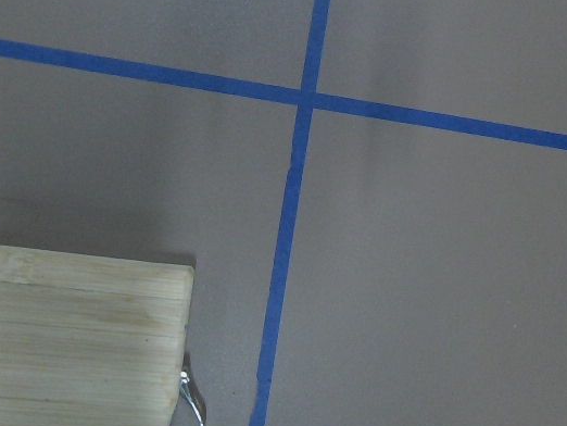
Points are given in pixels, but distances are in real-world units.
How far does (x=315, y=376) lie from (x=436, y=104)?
197 millimetres

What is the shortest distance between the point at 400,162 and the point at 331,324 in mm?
116

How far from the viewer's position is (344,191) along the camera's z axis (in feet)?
1.08

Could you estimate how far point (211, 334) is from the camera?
0.33 m

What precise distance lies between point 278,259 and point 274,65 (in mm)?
125

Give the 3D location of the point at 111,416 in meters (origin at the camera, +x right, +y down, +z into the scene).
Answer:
(-0.103, 0.121, 0.303)

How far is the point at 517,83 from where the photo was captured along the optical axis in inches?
13.35

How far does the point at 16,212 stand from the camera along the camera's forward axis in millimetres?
306

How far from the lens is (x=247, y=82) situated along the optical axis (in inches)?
12.51

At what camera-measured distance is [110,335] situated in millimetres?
300

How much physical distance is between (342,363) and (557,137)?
21.3 centimetres

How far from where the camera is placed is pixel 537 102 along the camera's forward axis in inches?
13.45

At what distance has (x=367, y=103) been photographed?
32.8 centimetres

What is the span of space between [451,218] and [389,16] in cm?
14.0

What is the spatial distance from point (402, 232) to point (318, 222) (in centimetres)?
5.7

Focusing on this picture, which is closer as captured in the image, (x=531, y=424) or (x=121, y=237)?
(x=121, y=237)

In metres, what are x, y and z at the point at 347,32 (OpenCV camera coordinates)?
(0.041, -0.118, 0.324)

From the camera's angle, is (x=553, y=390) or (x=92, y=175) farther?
(x=553, y=390)

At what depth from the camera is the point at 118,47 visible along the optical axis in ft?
1.01

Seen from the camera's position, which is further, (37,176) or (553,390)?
(553,390)

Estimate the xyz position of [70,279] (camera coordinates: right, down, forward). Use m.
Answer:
(-0.125, 0.039, 0.296)
